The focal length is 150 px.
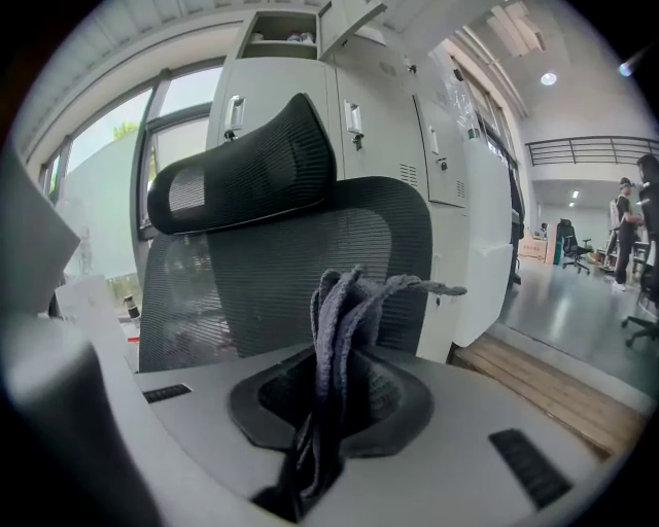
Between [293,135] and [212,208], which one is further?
[212,208]

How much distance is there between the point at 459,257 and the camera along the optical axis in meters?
0.560

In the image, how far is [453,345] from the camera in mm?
684

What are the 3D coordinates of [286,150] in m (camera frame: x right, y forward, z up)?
(-0.048, 0.136, 0.117)

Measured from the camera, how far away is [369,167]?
0.363m

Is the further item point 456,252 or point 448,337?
point 448,337

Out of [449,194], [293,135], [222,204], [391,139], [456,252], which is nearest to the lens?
[293,135]

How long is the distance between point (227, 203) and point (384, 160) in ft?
1.319

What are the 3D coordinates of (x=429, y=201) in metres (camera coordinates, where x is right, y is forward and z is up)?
(0.318, 0.450, 0.212)

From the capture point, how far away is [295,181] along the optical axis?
148 mm

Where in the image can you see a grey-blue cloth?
(345, 320)

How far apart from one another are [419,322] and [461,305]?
0.773m

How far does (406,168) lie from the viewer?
0.401m

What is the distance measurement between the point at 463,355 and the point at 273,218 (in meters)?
1.079

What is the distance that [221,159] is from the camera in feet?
0.565

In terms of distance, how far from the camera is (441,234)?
493 millimetres

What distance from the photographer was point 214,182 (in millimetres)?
178

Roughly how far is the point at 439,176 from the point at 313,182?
540mm
